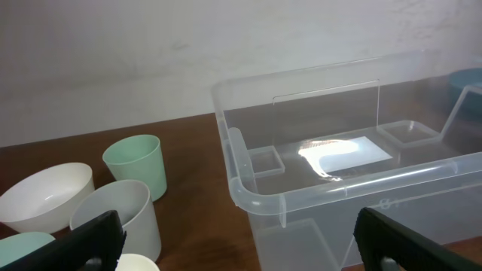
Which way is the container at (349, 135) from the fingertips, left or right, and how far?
right: 198 millimeters
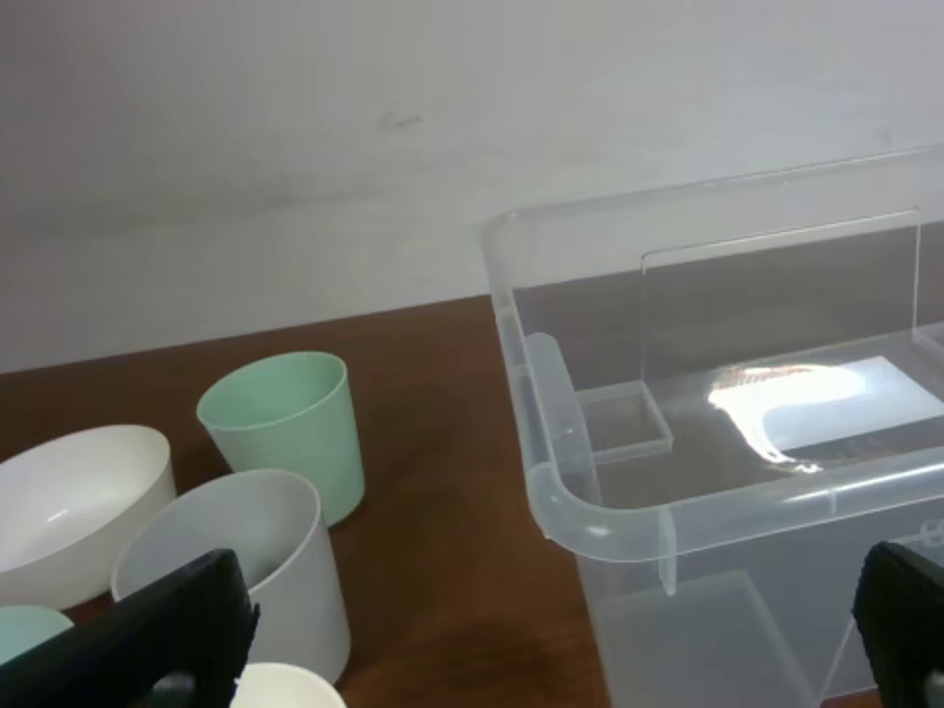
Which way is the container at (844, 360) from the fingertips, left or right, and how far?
right: 197 millimeters
